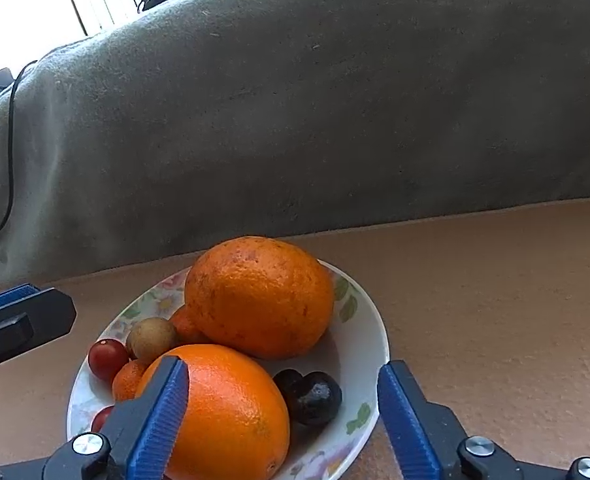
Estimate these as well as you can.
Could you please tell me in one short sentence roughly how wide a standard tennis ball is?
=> A standard tennis ball is about 6.7 centimetres across.
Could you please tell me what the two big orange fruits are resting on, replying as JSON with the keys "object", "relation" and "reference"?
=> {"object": "two big orange fruits", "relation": "on", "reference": "white plate with a floral rim"}
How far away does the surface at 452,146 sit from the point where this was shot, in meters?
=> 0.227
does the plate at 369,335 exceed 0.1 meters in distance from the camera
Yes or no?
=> Yes
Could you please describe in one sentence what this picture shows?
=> An open gripper with blue pads is over a flower-patterned dish of orange, red, brown and dark round items, on a tan surface in front of a dark grey covering.
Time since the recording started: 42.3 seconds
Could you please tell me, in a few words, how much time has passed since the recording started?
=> 42.3 seconds
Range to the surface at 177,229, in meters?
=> 0.285
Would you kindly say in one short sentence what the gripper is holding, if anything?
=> The gripper's jaws are open and it does not appear to be holding anything.
